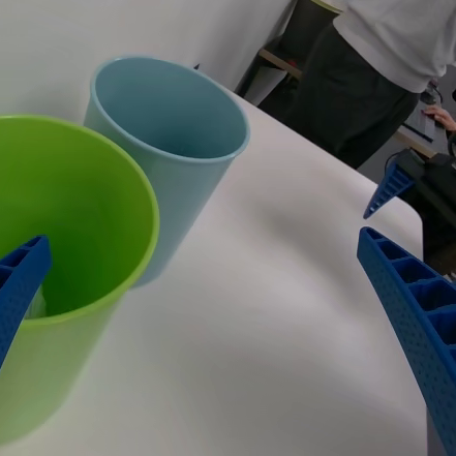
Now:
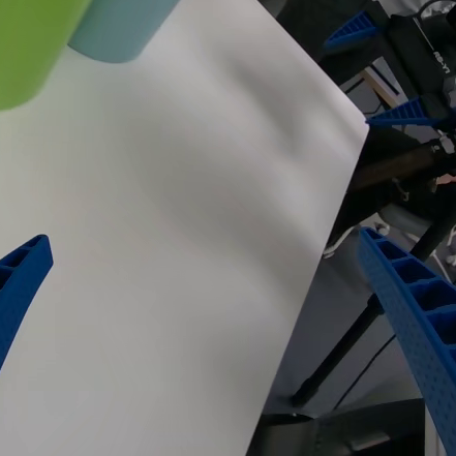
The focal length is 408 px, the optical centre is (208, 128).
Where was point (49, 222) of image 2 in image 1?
out of view
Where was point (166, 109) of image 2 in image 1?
[214, 314]
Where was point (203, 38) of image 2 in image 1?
[229, 193]
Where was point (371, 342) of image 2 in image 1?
out of view
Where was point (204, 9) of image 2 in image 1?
hidden
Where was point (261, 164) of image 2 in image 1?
[329, 341]
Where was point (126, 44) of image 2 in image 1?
[158, 265]
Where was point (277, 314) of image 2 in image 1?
out of view
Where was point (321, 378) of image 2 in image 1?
out of view
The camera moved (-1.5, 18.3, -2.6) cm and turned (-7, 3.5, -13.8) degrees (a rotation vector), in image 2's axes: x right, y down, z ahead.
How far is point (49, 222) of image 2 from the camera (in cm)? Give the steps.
In image 1: out of view, so can't triangulate
Depth ≈ 35.6 cm
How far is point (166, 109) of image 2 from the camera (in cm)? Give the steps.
In image 1: (214, 314)
Lens distortion: small
Corrected for the turn = (214, 314) rotated by (7, -3.5, 13.8) degrees = (153, 251)
Disparity in y = 251 - 109 = 142 px
Pixels from centre = 251 - 128 = 123 px
Depth = (focal length × move down - pixels from centre × move ahead) / disparity = (408 × 18.3 - 123 × (-2.6)) / 142 = (7466.4 - (-319.8)) / 142 = 7786.2 / 142 = 54.8 cm
